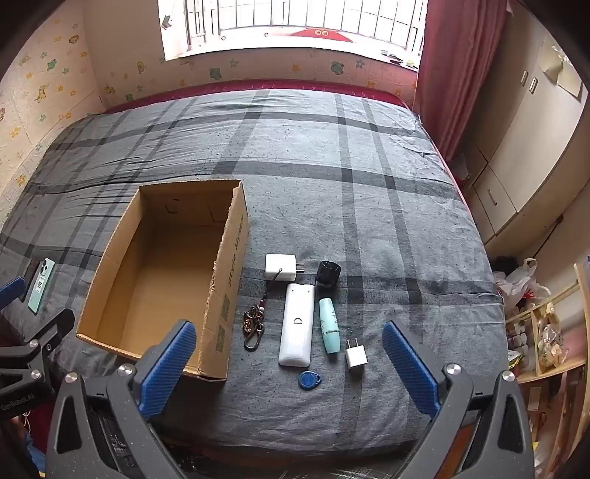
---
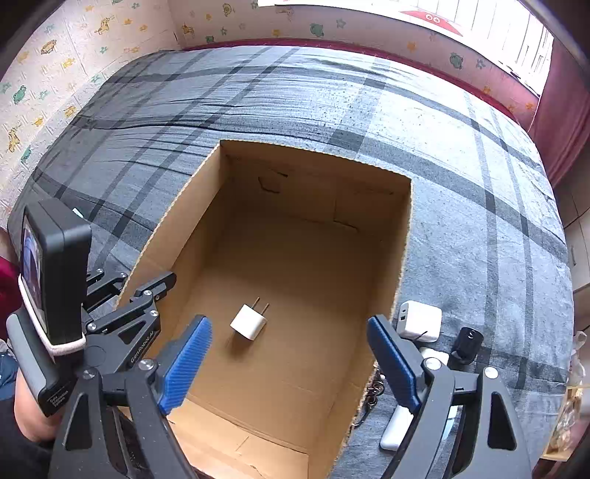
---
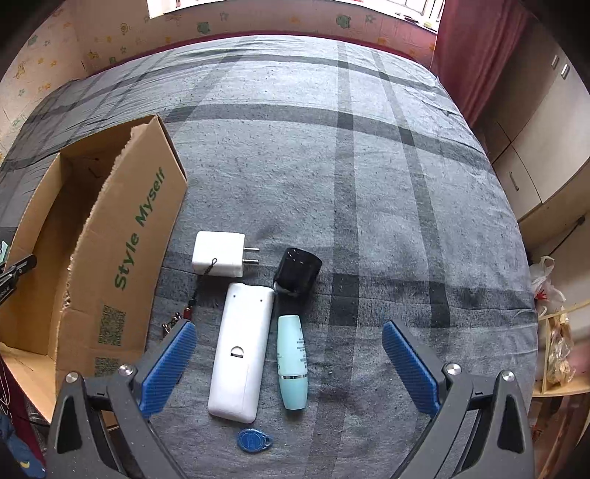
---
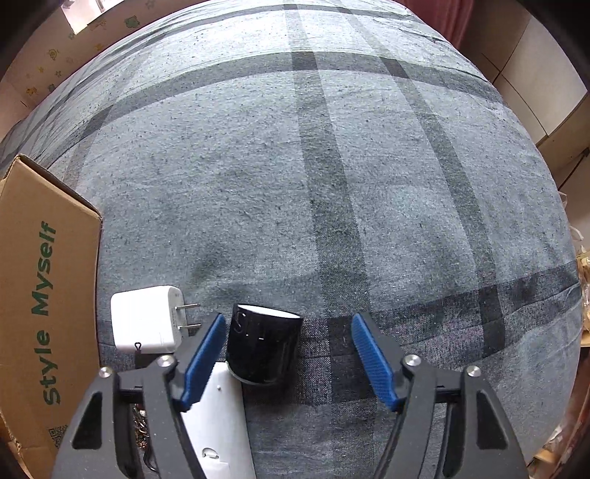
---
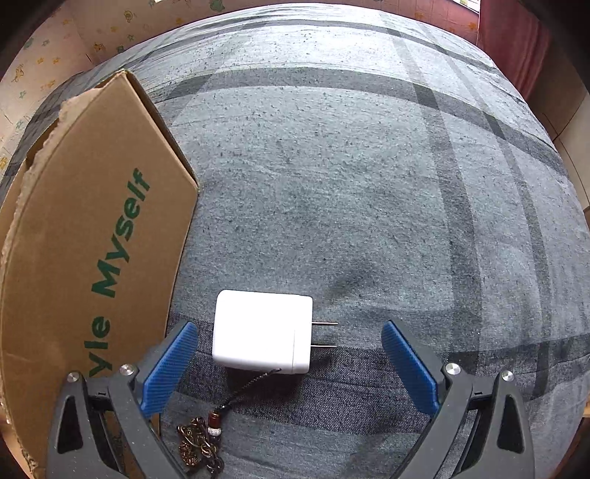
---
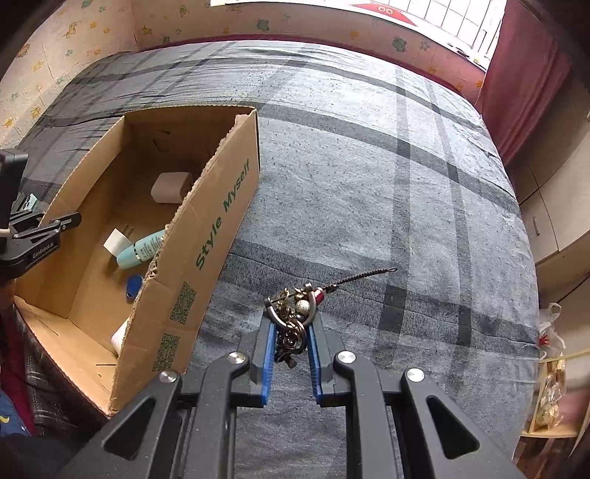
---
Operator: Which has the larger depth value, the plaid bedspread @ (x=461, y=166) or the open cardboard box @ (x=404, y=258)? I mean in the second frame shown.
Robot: the plaid bedspread
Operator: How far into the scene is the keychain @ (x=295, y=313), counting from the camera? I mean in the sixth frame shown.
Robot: 109 millimeters
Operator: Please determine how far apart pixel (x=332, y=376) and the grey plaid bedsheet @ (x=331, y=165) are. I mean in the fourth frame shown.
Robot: 139 millimeters
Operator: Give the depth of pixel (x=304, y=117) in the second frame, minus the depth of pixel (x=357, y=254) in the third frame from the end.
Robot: 261 millimeters
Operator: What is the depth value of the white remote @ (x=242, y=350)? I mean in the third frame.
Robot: 185 millimeters
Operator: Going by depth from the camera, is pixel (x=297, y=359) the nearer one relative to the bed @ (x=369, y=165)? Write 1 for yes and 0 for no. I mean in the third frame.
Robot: 1
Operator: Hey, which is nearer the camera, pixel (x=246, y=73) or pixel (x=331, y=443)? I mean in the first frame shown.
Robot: pixel (x=331, y=443)
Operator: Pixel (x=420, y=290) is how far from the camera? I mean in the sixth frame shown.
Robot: 241 millimeters
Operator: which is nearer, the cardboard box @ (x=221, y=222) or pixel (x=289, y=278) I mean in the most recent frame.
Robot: the cardboard box @ (x=221, y=222)
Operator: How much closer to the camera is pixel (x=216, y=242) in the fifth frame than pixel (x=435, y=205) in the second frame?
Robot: 156 millimeters
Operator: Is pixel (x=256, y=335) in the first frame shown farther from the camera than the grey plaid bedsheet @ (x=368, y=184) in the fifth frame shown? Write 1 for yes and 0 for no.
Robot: 1
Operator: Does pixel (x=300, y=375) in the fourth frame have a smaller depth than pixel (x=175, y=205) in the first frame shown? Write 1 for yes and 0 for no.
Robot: 1
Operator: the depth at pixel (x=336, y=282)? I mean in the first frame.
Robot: 363 millimeters
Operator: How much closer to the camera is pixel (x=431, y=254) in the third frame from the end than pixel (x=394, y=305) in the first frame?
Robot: 223 millimeters
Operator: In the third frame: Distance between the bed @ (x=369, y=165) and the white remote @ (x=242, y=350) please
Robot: 281 millimeters
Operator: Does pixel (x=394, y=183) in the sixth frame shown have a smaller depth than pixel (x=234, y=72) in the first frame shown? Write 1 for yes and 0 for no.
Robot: 1
